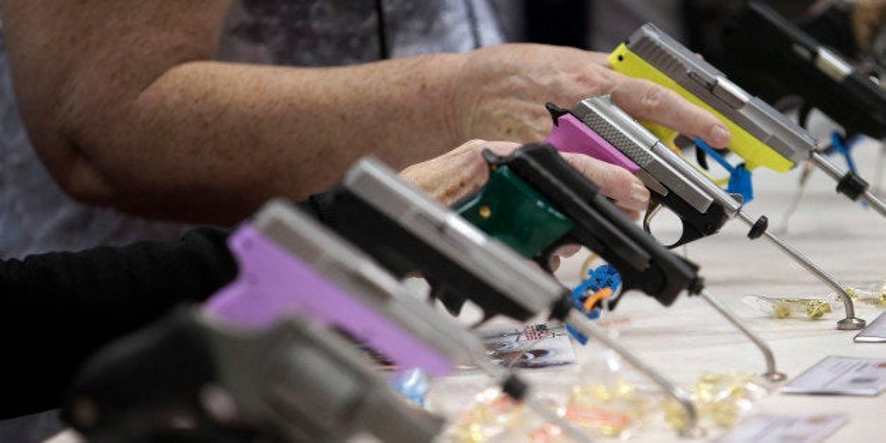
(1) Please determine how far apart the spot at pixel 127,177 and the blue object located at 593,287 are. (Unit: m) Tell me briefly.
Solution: It's about 0.52 m.
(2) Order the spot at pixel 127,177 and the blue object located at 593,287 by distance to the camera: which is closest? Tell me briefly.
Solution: I'd say the blue object located at 593,287.
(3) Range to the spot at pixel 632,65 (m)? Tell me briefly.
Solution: Approximately 1.53 m.
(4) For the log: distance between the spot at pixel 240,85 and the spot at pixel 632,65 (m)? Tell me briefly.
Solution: Looks like 0.31 m.
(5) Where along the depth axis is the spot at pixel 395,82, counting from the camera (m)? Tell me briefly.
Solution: The spot at pixel 395,82 sits about 1.68 m away.
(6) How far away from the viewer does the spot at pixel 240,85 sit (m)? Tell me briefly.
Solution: 1.67 m or so.
